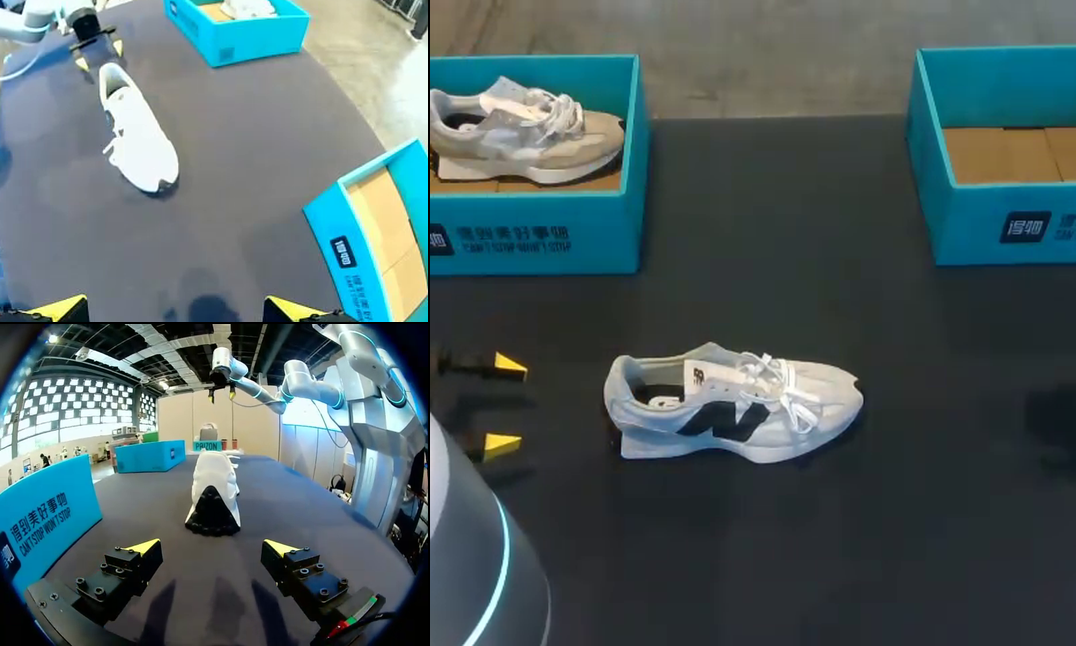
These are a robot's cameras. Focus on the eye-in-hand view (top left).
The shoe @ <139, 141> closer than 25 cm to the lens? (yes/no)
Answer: No.
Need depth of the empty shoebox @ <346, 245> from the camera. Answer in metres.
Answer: 0.337 m.
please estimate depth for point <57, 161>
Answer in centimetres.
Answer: 47.0 cm.
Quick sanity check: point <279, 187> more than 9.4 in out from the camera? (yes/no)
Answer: Yes.
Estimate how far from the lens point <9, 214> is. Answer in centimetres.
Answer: 40.3 cm.
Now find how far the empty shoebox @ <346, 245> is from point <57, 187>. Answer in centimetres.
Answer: 56.9 cm.
